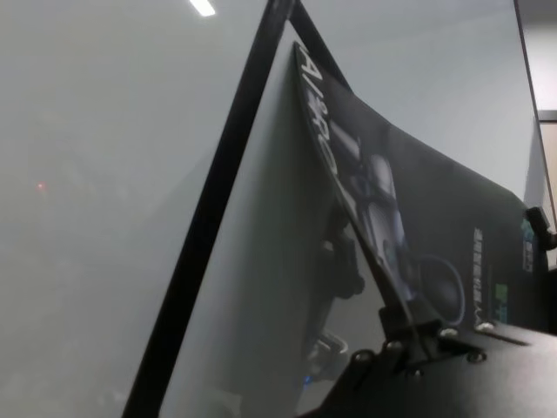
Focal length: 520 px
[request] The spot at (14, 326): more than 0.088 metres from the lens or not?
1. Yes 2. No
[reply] 1
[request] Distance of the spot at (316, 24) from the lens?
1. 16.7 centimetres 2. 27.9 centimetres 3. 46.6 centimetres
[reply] 2
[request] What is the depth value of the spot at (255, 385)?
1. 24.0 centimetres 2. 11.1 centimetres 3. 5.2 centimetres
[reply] 1
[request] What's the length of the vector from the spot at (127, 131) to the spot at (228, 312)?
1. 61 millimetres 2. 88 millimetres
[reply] 2
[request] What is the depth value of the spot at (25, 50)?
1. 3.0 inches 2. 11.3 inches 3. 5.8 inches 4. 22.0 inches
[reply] 3
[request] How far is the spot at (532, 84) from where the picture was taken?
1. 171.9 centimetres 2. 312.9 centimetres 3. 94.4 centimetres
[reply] 3
